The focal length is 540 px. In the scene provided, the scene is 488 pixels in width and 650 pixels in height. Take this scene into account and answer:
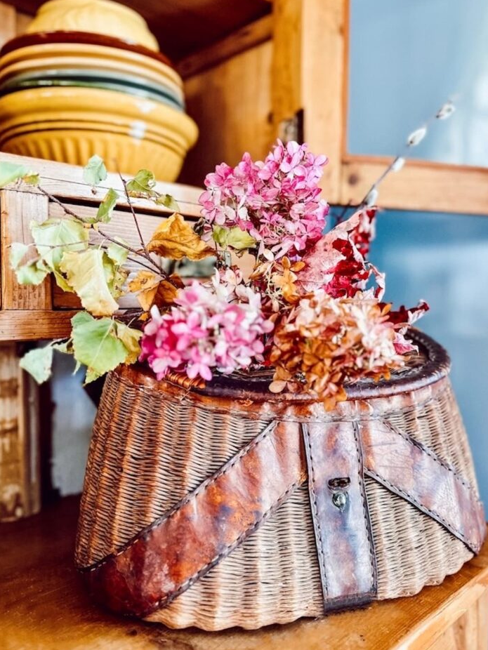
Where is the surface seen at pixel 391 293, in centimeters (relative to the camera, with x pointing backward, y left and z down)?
(-105, -28, -6)

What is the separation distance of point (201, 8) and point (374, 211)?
0.48 meters

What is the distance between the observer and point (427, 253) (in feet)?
3.40

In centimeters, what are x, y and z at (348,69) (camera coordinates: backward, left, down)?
(-87, -17, -41)

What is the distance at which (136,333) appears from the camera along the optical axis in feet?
1.64

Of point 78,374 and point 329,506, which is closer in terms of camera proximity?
point 329,506

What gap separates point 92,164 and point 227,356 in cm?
25

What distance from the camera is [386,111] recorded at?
0.95 meters

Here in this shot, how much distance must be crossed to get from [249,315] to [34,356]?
8.1 inches

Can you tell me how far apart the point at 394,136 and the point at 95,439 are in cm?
73

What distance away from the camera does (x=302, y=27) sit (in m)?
0.82

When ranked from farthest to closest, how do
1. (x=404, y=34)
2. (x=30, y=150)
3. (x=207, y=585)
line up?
(x=404, y=34)
(x=30, y=150)
(x=207, y=585)

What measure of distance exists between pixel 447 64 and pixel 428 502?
80cm

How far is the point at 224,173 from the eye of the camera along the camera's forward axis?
1.81 feet

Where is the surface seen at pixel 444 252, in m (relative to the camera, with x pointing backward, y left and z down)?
(-1.03, -0.38, -0.14)

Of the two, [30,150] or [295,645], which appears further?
[30,150]

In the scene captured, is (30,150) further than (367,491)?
Yes

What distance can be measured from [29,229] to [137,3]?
0.57 m

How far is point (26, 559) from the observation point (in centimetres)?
67

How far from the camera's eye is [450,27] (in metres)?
0.97

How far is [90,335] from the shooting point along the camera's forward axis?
492mm

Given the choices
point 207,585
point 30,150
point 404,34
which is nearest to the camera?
point 207,585

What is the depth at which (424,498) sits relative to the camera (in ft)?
1.77
